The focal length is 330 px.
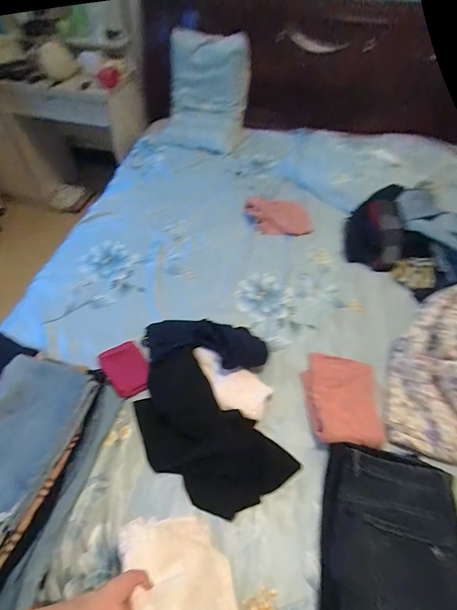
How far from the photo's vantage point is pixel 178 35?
1.486m

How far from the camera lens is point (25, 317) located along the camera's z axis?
100.8 centimetres

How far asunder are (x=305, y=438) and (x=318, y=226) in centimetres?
85.5

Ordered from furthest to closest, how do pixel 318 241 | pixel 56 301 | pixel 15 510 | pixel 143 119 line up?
pixel 143 119
pixel 318 241
pixel 56 301
pixel 15 510

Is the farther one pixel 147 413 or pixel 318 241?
pixel 318 241

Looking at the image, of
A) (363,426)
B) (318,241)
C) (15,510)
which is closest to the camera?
(15,510)

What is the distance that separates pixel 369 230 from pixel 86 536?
1286mm

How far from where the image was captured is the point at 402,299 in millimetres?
1112

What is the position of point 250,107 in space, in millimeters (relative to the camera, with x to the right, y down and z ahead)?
(130, -1145, 1903)

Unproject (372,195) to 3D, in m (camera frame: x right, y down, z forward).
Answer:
(0.600, -0.455, 1.369)

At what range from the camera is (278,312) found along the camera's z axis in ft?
3.584

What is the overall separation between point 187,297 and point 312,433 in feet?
1.848

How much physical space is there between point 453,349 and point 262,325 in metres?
0.516

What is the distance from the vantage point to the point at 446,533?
2.096ft

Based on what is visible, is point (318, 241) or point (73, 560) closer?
point (73, 560)

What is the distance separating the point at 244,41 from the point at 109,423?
5.979ft

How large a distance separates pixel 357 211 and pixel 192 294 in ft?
2.518

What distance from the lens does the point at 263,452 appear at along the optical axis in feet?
2.664

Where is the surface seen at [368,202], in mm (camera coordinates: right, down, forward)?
(568, -416, 1334)

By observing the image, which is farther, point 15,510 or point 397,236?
point 397,236

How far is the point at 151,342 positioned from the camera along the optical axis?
3.191 ft

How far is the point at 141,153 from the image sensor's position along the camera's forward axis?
158.9cm

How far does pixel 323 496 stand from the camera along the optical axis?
75.3 cm
